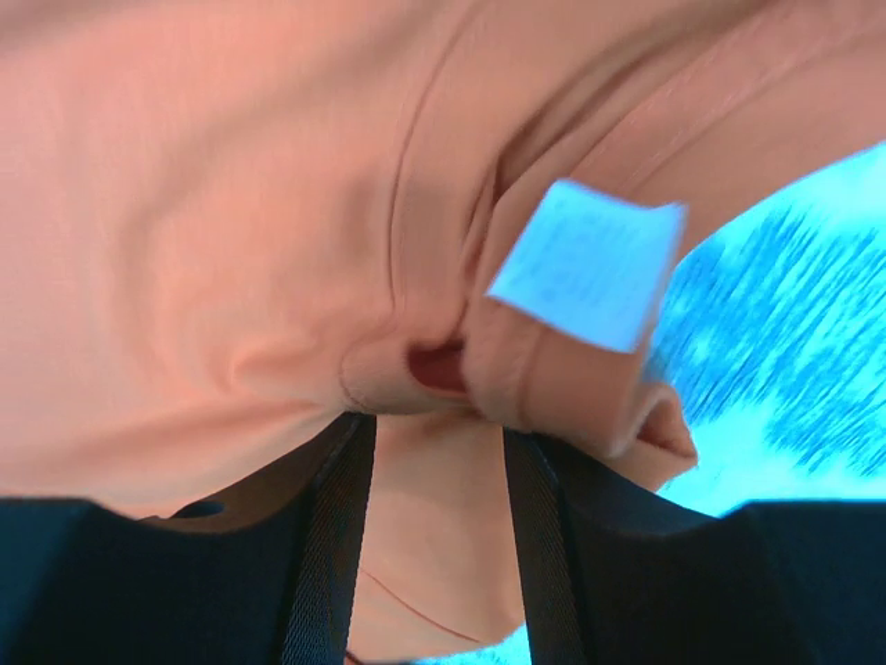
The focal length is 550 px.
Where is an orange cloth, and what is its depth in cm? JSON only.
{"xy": [269, 201], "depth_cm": 12.8}
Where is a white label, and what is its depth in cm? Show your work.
Location: (586, 269)
Endpoints: (526, 226), (660, 286)
Apparent span = sqrt((660 - 526)^2 + (286 - 226)^2) = 147 px
Physical span: about 3.0 cm
Distance = focal length * physical span / apparent span = 550 * 3.0 / 147 = 11.2 cm
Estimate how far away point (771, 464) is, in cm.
13.7
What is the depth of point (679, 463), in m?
0.134
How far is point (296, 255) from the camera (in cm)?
13.2
